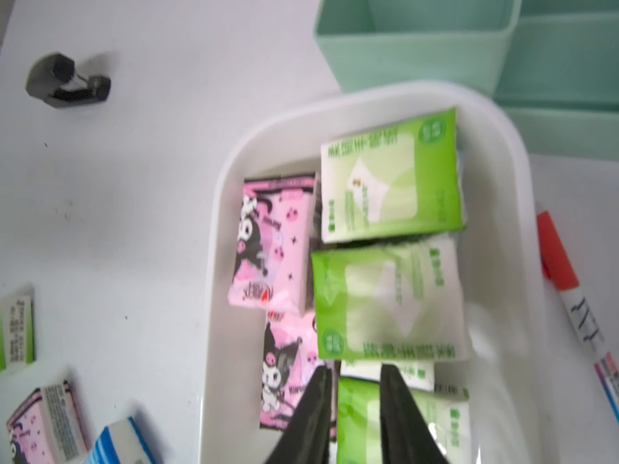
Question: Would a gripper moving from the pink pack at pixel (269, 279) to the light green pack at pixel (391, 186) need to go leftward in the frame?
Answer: no

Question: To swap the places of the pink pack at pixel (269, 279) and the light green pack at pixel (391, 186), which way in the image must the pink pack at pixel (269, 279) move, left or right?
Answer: right

